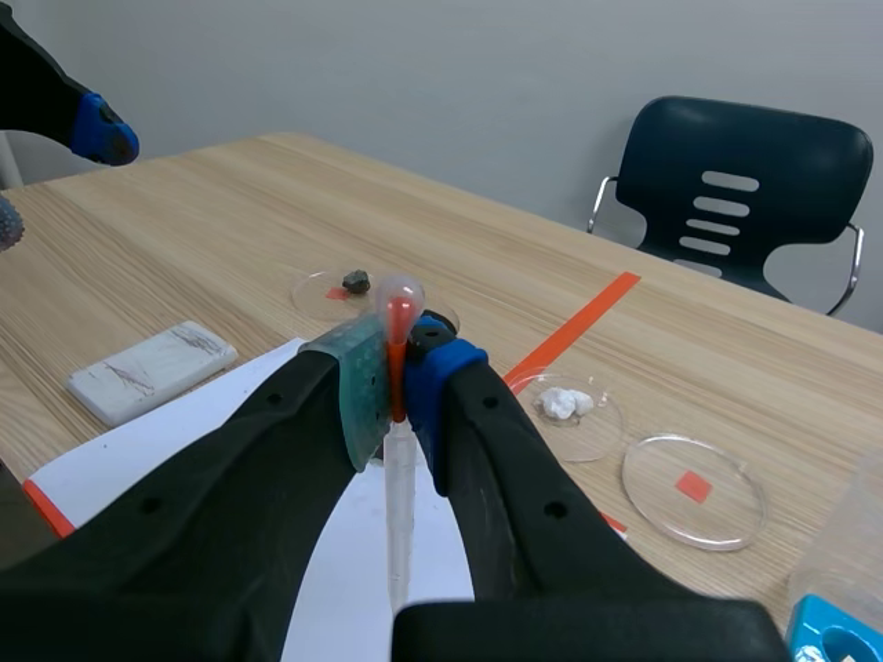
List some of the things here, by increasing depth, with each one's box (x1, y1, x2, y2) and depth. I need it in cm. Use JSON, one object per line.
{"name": "blue plastic object", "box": [404, 316, 488, 496], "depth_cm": 10.5}
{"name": "blue plastic object", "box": [70, 92, 139, 166], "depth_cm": 24.9}
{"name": "clear plastic cup", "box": [789, 454, 883, 632], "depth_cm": 26.9}
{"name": "white paper sheet", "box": [30, 339, 472, 662], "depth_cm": 27.3}
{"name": "clear petri dish", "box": [622, 434, 767, 552], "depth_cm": 35.0}
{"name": "clear petri dish", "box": [509, 372, 624, 462], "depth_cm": 38.8}
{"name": "white rock", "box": [534, 388, 593, 421], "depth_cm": 39.5}
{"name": "clear petri dish", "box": [291, 266, 459, 330], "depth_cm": 51.3}
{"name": "black chair", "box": [588, 97, 873, 314], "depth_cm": 113.0}

